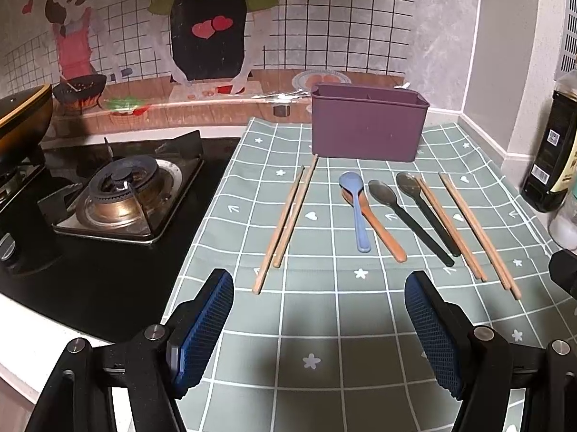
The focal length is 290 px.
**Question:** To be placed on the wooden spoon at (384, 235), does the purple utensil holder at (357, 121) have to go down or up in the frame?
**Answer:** Down

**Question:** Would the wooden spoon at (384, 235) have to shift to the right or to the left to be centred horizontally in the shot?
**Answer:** Left

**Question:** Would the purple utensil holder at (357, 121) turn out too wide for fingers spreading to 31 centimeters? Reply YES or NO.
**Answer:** NO

